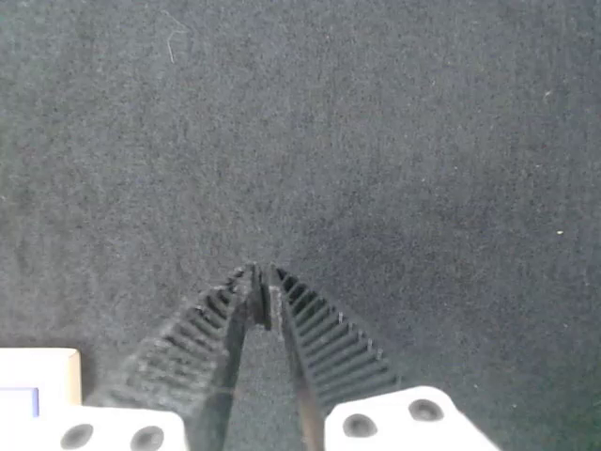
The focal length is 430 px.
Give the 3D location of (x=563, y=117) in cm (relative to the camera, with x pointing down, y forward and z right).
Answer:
(-3.5, 14.6, 9.2)

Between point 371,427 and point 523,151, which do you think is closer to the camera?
point 371,427

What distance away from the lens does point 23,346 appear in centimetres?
14.8

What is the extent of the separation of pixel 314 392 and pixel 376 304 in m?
0.069

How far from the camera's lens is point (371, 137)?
0.146 meters

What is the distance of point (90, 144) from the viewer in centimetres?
14.7

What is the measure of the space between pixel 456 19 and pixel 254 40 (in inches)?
2.72

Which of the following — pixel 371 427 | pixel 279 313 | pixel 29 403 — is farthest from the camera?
pixel 29 403

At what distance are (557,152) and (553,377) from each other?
78 millimetres

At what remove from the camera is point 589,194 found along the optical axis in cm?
14.7

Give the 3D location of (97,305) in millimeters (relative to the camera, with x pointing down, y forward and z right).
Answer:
(30, 148, -69)

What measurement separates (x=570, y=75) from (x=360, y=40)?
0.238 feet

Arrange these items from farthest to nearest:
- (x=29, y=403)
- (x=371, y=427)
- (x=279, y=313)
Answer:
1. (x=29, y=403)
2. (x=279, y=313)
3. (x=371, y=427)

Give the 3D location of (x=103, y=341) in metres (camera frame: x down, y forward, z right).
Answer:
(0.042, 0.149, -0.066)

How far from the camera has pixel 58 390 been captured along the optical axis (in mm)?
145

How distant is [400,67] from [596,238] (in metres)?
0.089

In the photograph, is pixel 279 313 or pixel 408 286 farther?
pixel 408 286

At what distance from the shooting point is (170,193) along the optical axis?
0.484ft

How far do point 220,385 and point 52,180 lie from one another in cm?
10.3

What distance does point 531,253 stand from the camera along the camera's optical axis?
147 mm

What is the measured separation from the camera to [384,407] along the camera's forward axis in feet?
0.253

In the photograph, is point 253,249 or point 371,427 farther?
point 253,249

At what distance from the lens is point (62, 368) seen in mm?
144
